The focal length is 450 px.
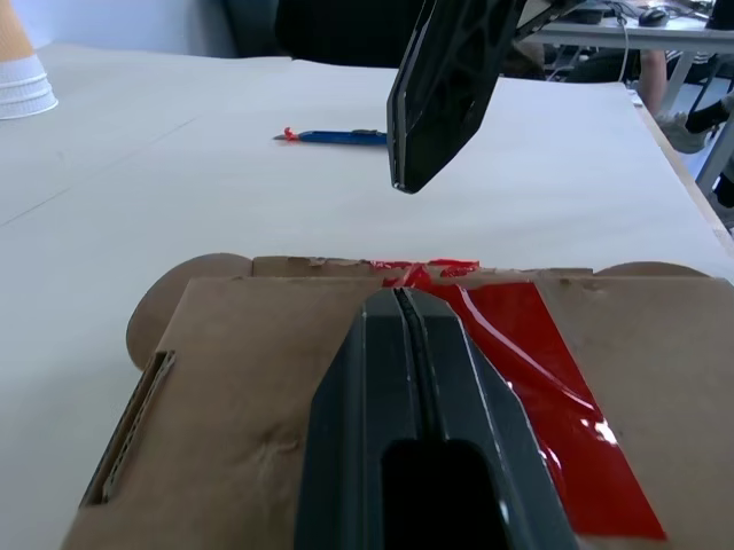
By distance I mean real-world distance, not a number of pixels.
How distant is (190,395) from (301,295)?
0.120ft

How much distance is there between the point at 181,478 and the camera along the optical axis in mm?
78

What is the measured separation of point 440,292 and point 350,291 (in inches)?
0.93

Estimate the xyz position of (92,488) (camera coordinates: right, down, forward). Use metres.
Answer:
(-0.047, 0.036, 0.076)

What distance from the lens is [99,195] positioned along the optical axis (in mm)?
326

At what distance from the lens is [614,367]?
10.4 cm

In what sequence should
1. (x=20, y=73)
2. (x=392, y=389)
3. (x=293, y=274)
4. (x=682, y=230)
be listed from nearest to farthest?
(x=392, y=389), (x=293, y=274), (x=682, y=230), (x=20, y=73)

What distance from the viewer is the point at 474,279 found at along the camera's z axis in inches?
4.93

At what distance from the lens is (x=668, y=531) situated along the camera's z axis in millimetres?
77

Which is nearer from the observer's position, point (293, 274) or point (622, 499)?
point (622, 499)

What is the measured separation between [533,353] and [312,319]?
0.05m

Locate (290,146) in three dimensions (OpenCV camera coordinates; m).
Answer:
(-0.068, -0.116, 0.400)

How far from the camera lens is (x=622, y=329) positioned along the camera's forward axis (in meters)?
0.11

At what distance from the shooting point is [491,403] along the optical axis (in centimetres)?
6.2

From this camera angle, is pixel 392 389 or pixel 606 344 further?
pixel 606 344

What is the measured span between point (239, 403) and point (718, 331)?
0.12 m

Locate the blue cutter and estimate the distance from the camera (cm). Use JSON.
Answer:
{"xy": [335, 136], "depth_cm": 41.0}

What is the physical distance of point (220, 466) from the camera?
0.08 meters
